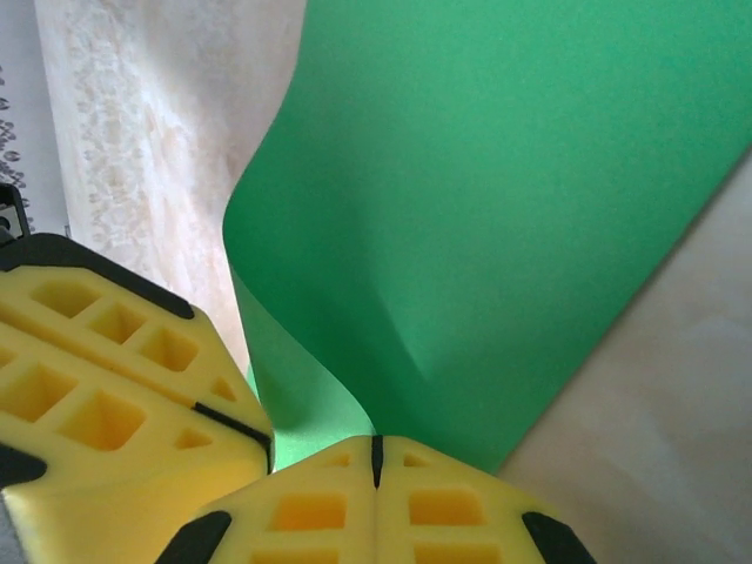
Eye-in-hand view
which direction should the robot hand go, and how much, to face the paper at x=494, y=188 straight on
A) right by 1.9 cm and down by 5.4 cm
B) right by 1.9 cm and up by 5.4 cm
B

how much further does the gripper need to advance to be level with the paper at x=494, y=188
0.7 cm

